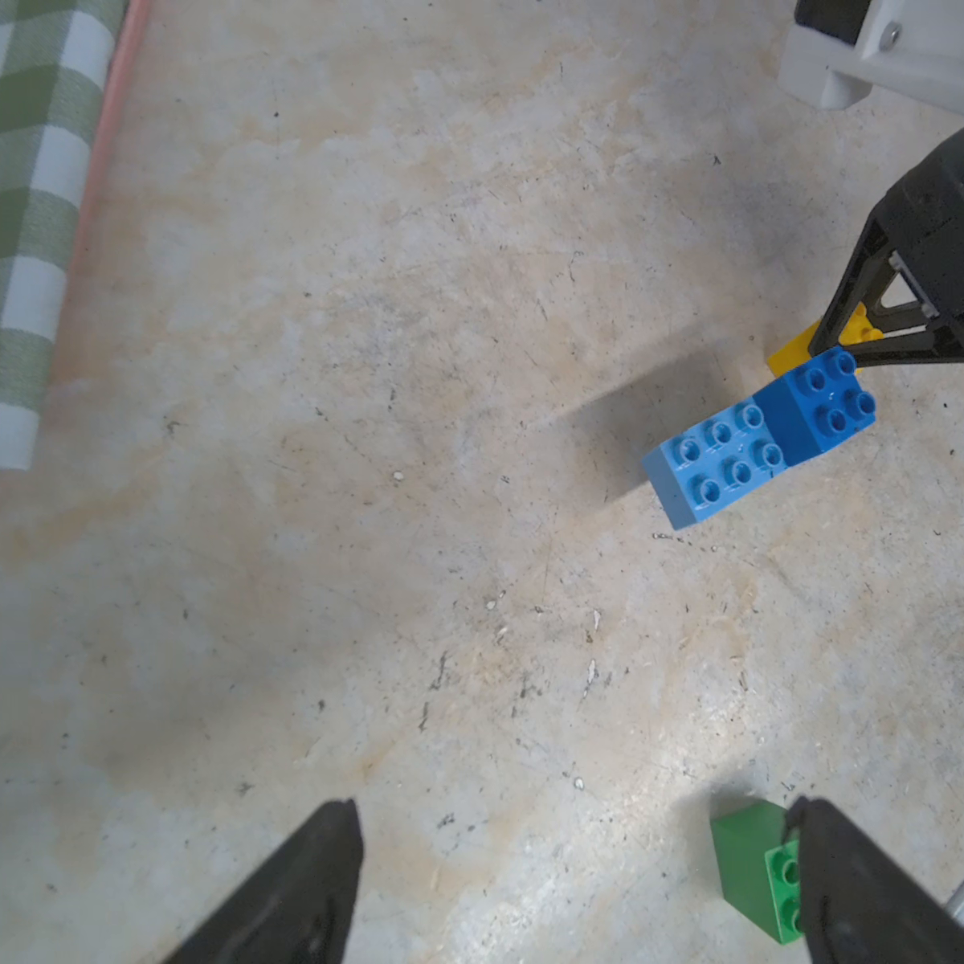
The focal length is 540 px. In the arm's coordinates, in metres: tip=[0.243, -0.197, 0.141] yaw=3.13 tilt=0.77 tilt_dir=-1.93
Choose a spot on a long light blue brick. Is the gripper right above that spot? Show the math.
Long light blue brick: pixel (713, 467)
Where the gripper would land: (459, 720)
Offset right in the image ≈ 0.084 m
Offset up in the image ≈ 0.087 m
Image right, in the arm's axes = (cos(yaw), sin(yaw)) = (cos(3.13), sin(3.13)) = (-1.000, 0.012)
Image up, in the arm's axes = (-sin(yaw), cos(yaw)) = (-0.012, -1.000)
Move = offset right × image right + offset up × image up = 0.084 × (-1.000, 0.012) + 0.087 × (-0.012, -1.000) = (-0.085, -0.086) m
Goal = tip + move = (0.243, -0.197) + (-0.085, -0.086) = (0.158, -0.283) m
Distance to move = √((-0.085)² + (-0.086)²) = 0.121 m
Lined up (within 0.02 m)? 0.121 ≥ 0.02, so no
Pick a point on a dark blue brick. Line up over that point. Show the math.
Dark blue brick: pixel (818, 408)
Where the gripper would land: (459, 720)
Offset right in the image ≈ 0.119 m
Offset up in the image ≈ 0.106 m
Image right, in the arm's axes = (cos(yaw), sin(yaw)) = (cos(3.13), sin(3.13)) = (-1.000, 0.012)
Image up, in the arm's axes = (-sin(yaw), cos(yaw)) = (-0.012, -1.000)
Move = offset right × image right + offset up × image up = 0.119 × (-1.000, 0.012) + 0.106 × (-0.012, -1.000) = (-0.120, -0.105) m
Goal = tip + move = (0.243, -0.197) + (-0.120, -0.105) = (0.123, -0.302) m
Distance to move = √((-0.120)² + (-0.105)²) = 0.159 m
Lined up already (within 0.02 m)? 0.159 ≥ 0.02, so no
